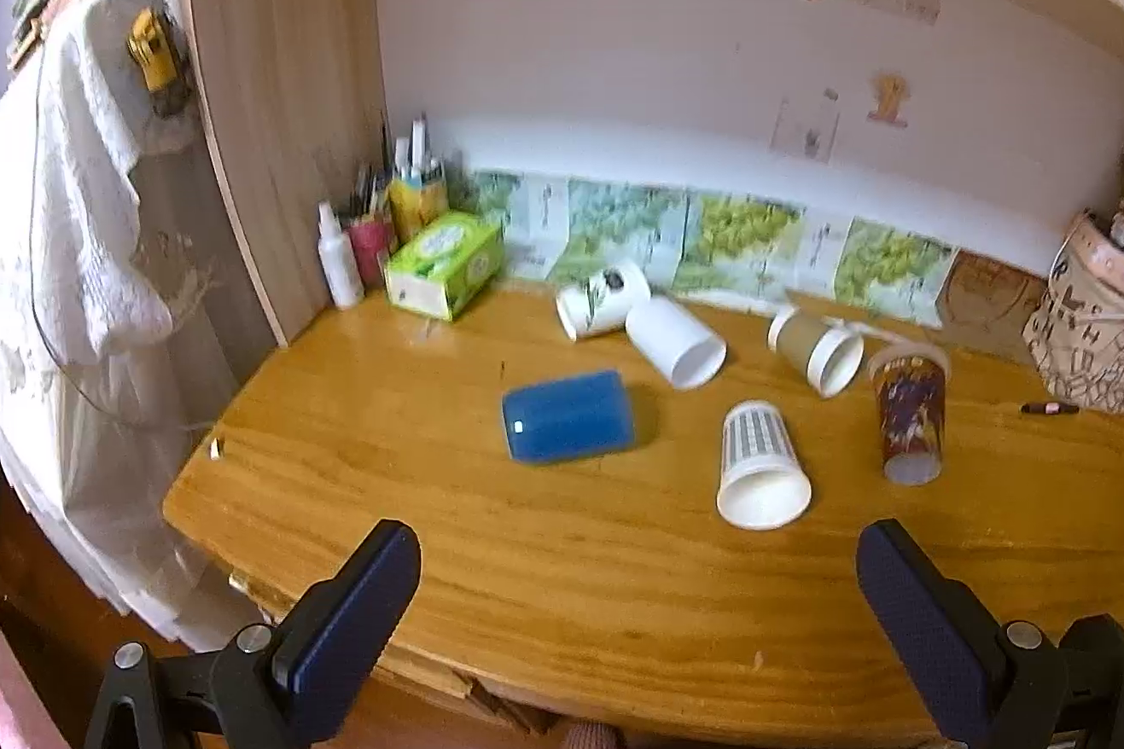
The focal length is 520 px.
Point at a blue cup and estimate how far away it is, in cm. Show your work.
Location: (564, 415)
Edge pixels: (505, 431), (630, 407)
Span in the image = sqrt((630 - 505)**2 + (431 - 407)**2) = 127 px
Real span ~ 10.0 cm
Distance from the camera = focal length * real span / span in the image = 520 * 10.0 / 127 = 40.9 cm
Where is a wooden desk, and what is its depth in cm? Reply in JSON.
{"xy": [547, 572], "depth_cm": 36.0}
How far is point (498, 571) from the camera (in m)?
0.36
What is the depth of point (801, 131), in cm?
53.5
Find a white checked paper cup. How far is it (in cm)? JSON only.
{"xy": [759, 463], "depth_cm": 36.0}
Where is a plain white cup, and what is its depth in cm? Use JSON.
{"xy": [675, 342], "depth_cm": 47.6}
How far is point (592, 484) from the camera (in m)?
0.42
